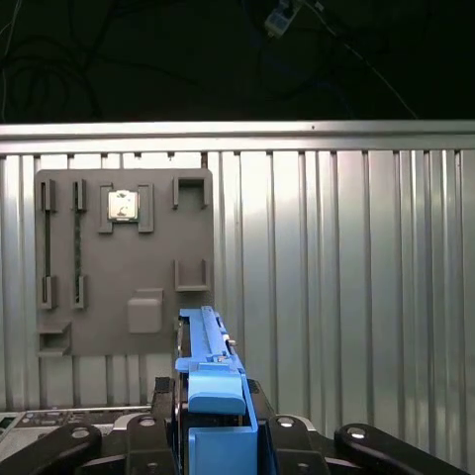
(1) Would the grey parts holder make it through a 500 millimetres-wide passage? Yes or no?
Solution: yes
